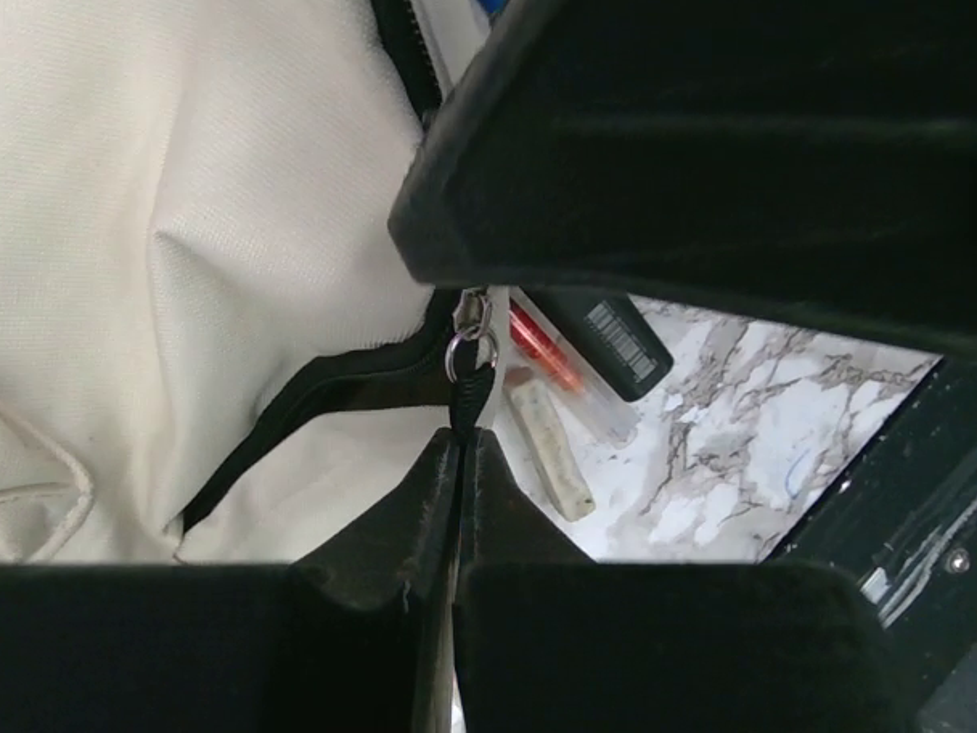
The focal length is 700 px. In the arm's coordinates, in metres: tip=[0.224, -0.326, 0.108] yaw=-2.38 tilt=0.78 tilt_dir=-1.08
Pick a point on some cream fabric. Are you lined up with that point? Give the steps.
Cream fabric: at (116, 131)
Where the gripper would land, going straight down: (434, 409)
Offset right in the image ≈ -0.075 m
Offset up in the image ≈ 0.070 m
Image right, in the arm's axes = (cos(yaw), sin(yaw)) = (cos(-2.38), sin(-2.38)) = (-0.724, -0.690)
Image up, in the arm's axes = (-sin(yaw), cos(yaw)) = (0.690, -0.724)
Move = offset right × image right + offset up × image up = -0.075 × (-0.724, -0.690) + 0.070 × (0.690, -0.724) = (0.103, 0.001) m
New position = tip + move = (0.224, -0.326) + (0.103, 0.001) = (0.327, -0.325) m
Distance to move = √(0.103² + 0.001²) = 0.103 m
Lined up (within 0.02 m)? 0.103 ≥ 0.02, so no
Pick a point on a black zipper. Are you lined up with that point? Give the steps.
Black zipper: at (335, 375)
Where the gripper would land, going straight down: (434, 409)
Offset right in the image ≈ -0.025 m
Offset up in the image ≈ 0.010 m
Image right, in the arm's axes = (cos(yaw), sin(yaw)) = (cos(-2.38), sin(-2.38)) = (-0.724, -0.690)
Image up, in the arm's axes = (-sin(yaw), cos(yaw)) = (0.690, -0.724)
Move = offset right × image right + offset up × image up = -0.025 × (-0.724, -0.690) + 0.010 × (0.690, -0.724) = (0.025, 0.010) m
New position = tip + move = (0.224, -0.326) + (0.025, 0.010) = (0.249, -0.316) m
Distance to move = √(0.025² + 0.010²) = 0.027 m
Lined up (within 0.02 m)? 0.027 ≥ 0.02, so no
